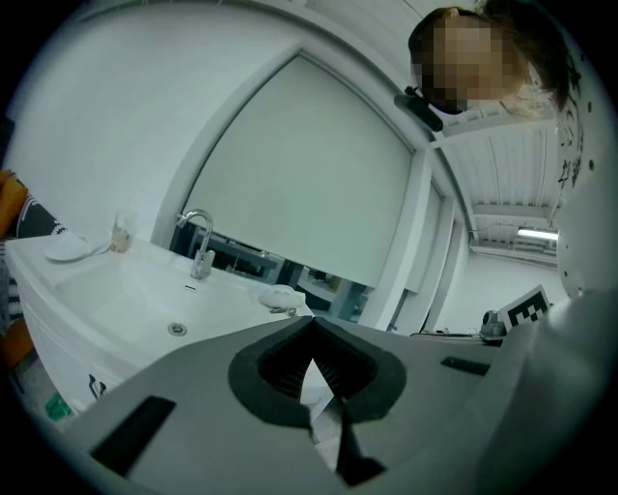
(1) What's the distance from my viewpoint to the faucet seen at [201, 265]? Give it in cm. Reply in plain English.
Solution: The camera depth at the faucet seen at [201, 265] is 45.0 cm.
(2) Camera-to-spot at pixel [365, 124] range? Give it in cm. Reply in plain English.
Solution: The depth of the spot at pixel [365, 124] is 100.5 cm.
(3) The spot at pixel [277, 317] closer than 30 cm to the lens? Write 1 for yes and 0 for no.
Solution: 0
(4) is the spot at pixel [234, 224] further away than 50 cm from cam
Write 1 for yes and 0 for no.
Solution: 1
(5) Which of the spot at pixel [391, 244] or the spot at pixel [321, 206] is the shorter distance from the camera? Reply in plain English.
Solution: Of the spot at pixel [321, 206] and the spot at pixel [391, 244], the one nearer the lens is the spot at pixel [321, 206].
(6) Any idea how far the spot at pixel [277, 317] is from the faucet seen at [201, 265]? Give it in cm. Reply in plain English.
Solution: A straight line from the spot at pixel [277, 317] to the faucet seen at [201, 265] would be 34.4 cm long.
